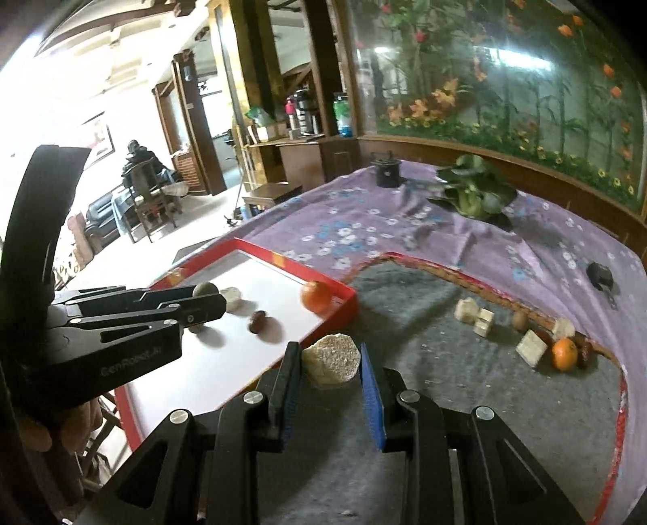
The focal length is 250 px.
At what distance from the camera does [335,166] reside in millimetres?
1493

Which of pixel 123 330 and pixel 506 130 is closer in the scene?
pixel 123 330

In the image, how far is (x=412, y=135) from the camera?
45.69 inches

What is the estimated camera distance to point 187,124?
8.719 feet

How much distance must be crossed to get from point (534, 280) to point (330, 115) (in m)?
1.609

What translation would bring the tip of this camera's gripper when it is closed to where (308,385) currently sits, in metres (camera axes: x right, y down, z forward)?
(-0.016, 0.049, 0.076)

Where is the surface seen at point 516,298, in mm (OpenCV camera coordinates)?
(227, 13, 234)

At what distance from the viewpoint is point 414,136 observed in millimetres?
1152

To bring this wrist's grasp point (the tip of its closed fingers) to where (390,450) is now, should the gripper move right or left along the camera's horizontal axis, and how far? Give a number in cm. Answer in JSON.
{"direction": "right", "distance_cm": 1.9}

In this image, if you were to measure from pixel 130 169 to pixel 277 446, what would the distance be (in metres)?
3.208

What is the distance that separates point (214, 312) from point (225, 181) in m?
4.081

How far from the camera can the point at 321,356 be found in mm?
115

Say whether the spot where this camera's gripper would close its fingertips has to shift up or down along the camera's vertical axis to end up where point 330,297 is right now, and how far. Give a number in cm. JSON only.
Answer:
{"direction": "up", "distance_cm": 2.6}

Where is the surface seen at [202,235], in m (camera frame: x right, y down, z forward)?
(-1.280, -0.535, 2.326)

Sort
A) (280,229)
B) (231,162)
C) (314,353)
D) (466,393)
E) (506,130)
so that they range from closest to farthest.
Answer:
(314,353) < (466,393) < (280,229) < (506,130) < (231,162)

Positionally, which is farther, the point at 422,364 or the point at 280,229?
the point at 280,229

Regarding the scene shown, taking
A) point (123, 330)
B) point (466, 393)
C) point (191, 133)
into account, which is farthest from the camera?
point (191, 133)

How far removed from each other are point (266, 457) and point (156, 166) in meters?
3.395

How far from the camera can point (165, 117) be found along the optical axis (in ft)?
9.995

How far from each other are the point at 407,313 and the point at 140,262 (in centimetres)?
287.3

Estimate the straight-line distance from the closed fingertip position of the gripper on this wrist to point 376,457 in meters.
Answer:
0.100

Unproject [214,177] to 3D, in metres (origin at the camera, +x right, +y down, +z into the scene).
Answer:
(-1.724, -1.700, 3.320)

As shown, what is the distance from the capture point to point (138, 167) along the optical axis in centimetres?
200.1

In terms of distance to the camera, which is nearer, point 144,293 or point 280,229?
point 144,293

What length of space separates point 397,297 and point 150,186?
326.9 cm

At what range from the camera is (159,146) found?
3.293 metres

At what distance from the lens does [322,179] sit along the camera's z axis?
1.568 meters
